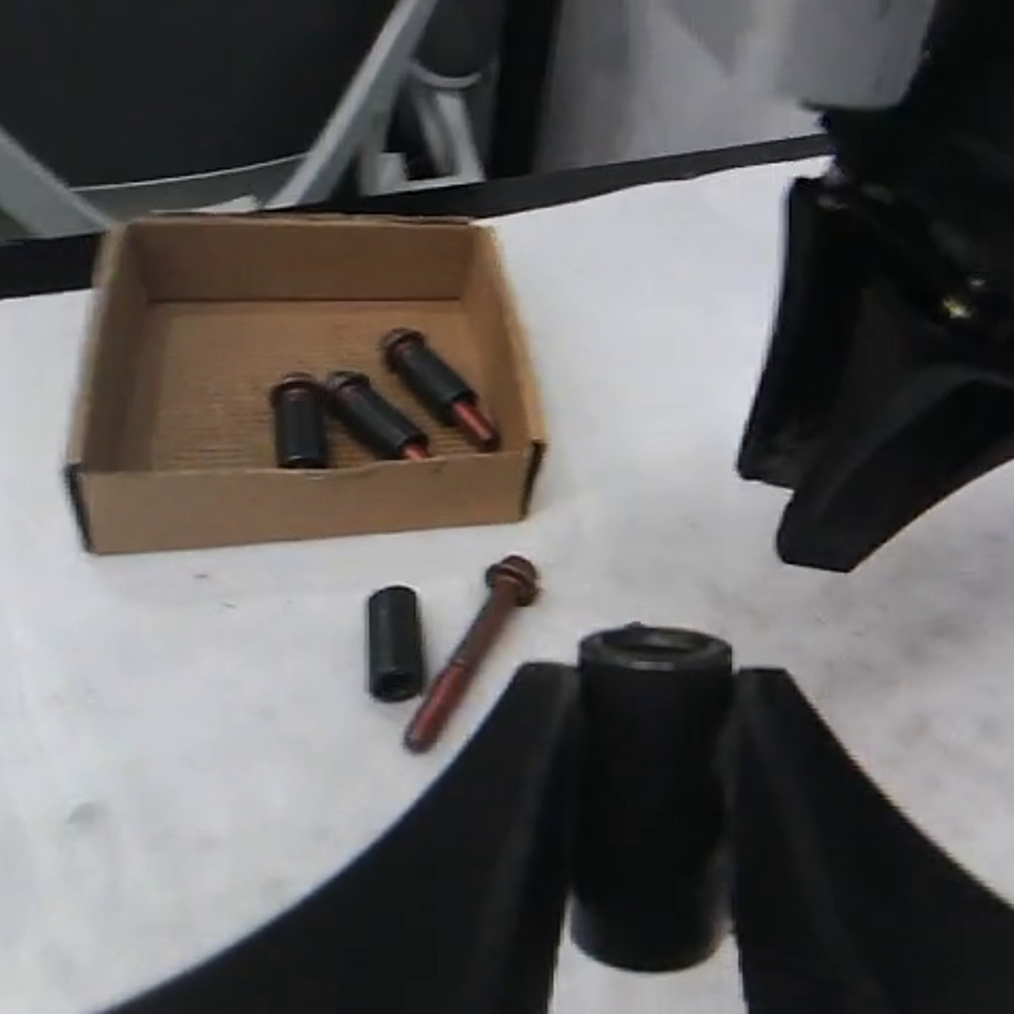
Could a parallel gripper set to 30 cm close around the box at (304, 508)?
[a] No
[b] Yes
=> b
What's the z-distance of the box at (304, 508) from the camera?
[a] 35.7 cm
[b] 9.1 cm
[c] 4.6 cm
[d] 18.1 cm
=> a
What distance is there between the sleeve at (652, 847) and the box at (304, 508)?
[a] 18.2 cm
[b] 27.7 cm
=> b
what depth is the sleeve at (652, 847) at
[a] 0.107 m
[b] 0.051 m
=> a
